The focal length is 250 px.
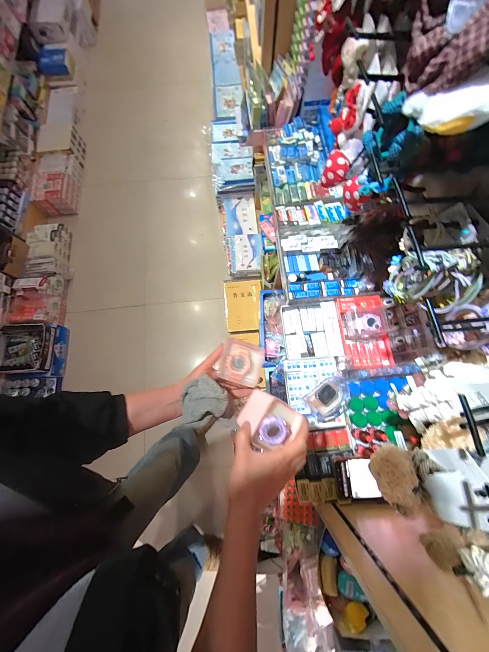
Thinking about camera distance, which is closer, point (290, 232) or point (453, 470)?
point (453, 470)

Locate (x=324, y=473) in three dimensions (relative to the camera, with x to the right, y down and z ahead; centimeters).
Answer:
(17.0, 31.0, 52.1)

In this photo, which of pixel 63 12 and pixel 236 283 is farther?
pixel 63 12

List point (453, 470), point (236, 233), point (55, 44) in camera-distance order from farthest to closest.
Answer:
point (55, 44)
point (236, 233)
point (453, 470)

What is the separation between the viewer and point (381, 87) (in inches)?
13.49

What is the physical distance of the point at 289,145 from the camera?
70.8 cm

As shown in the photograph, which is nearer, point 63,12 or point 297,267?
point 297,267

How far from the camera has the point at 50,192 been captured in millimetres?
1348

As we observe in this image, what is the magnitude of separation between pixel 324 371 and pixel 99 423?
0.47 m

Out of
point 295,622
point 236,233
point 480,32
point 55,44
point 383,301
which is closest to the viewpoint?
point 480,32

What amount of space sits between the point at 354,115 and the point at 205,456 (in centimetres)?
124.4

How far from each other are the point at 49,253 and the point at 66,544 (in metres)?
1.49

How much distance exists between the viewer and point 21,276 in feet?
4.05

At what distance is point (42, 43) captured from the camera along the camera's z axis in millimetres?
1509

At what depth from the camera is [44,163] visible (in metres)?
1.43

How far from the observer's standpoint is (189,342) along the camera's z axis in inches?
55.47

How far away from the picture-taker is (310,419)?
1.847ft

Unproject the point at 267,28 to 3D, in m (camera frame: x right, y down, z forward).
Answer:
(0.066, -0.852, 0.708)

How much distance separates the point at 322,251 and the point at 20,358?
1322 mm

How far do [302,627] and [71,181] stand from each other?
2208 mm

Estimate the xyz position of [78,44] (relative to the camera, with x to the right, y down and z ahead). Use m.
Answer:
(-1.168, -1.986, 1.741)

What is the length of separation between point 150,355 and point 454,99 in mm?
1431

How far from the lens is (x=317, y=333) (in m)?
0.61
